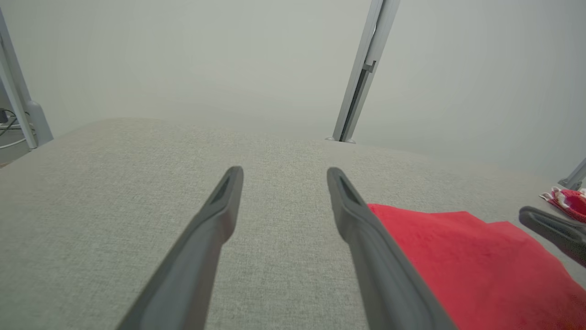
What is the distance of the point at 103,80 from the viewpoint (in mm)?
668

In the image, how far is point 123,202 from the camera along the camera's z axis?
0.778 ft

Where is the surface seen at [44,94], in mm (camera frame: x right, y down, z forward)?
(-807, -201, 685)

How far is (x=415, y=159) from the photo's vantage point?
448 mm

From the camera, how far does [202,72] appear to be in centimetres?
66.6

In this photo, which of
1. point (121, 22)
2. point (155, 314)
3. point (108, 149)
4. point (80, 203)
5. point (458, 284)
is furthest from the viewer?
point (121, 22)

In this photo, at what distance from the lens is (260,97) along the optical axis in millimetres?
711

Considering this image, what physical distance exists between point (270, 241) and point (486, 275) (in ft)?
0.661

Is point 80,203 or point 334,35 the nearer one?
point 80,203

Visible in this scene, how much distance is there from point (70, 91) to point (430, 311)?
39.41 inches

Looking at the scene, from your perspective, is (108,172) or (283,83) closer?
(108,172)

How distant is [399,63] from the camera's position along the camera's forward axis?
677mm

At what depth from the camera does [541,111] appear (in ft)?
2.488

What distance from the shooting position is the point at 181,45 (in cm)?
62.7

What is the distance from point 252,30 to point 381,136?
0.541m

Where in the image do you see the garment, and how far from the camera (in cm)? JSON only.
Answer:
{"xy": [470, 263], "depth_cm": 20.3}

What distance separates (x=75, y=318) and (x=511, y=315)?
13.07 inches

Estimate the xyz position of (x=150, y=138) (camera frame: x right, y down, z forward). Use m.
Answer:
(-0.236, -0.031, 0.369)
